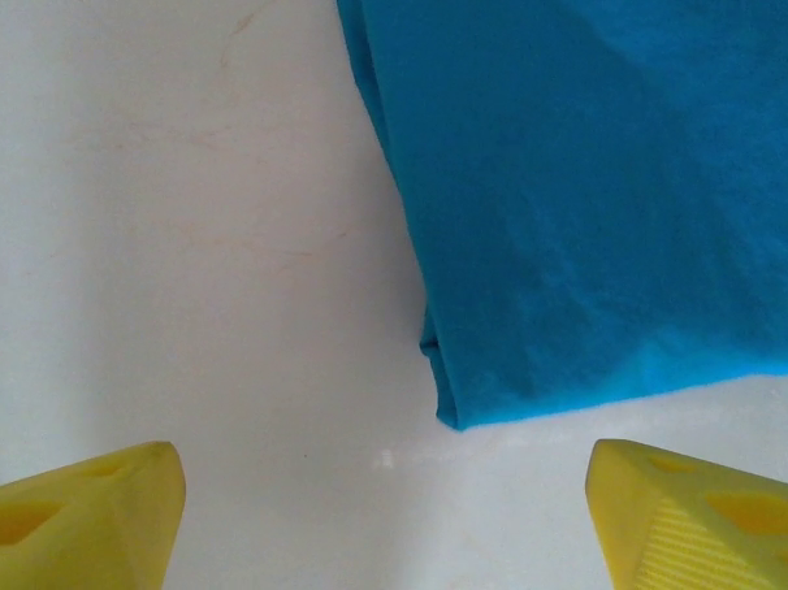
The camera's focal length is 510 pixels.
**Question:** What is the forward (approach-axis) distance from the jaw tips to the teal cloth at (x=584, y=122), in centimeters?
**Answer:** About 8.6 cm along the axis.

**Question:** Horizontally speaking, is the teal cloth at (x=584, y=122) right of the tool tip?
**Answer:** yes

